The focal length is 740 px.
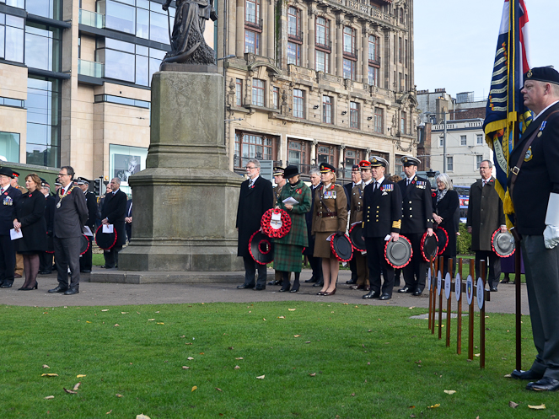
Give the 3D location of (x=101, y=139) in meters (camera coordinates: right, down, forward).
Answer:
(-11.37, -4.47, 47.31)

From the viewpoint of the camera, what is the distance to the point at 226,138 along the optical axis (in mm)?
58716

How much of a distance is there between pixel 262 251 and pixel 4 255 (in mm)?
4763

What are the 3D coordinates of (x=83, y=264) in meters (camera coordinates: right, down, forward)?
(-4.43, 1.24, 16.70)

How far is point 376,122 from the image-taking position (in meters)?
77.0

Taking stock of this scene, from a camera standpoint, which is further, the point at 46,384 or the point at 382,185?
the point at 382,185

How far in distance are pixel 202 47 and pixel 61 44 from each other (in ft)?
110

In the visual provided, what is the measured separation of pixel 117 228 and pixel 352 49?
61423 millimetres

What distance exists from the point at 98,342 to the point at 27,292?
5736mm

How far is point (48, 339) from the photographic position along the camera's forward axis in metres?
7.27

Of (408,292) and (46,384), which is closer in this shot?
(46,384)

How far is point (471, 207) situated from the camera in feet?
46.8

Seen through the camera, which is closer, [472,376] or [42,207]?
[472,376]

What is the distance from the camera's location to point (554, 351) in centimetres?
539

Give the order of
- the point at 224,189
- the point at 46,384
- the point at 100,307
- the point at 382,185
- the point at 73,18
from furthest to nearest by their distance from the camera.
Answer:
the point at 73,18 > the point at 224,189 > the point at 382,185 > the point at 100,307 > the point at 46,384

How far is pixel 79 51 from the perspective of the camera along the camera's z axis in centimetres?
4674

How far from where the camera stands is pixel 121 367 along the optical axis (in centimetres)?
605

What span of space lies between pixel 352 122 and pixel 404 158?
61.5 m

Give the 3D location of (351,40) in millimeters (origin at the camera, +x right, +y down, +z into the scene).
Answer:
(7281, -17216, 75192)

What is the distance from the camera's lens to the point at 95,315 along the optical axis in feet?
29.8

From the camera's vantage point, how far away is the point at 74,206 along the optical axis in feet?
39.9

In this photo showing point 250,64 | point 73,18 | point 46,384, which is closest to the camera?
point 46,384

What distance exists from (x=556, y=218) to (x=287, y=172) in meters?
8.01
